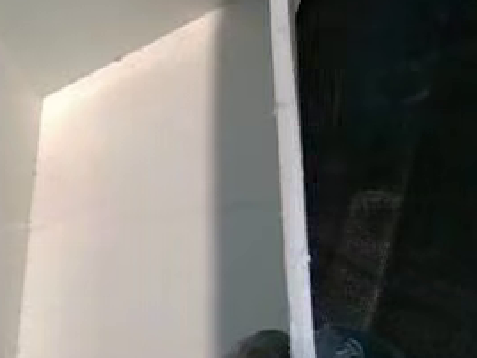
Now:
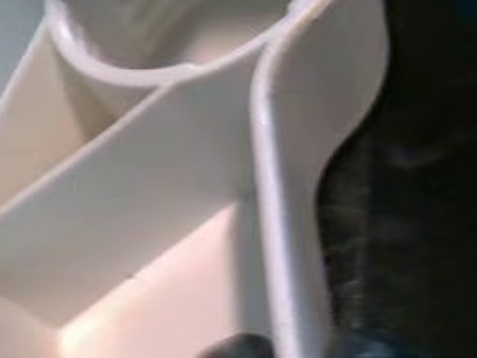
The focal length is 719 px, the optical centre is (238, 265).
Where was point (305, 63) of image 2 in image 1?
moved
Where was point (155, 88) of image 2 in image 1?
moved
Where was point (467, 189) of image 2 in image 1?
moved
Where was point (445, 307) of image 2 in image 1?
moved
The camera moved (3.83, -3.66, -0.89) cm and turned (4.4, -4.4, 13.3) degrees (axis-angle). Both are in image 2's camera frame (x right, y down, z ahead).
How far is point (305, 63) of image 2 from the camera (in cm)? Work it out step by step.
Match in image 1: it moved, so can't triangulate
Depth ≈ 11.2 cm
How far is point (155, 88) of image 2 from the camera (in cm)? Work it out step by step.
Match in image 1: it moved, so can't triangulate
Depth ≈ 12.3 cm
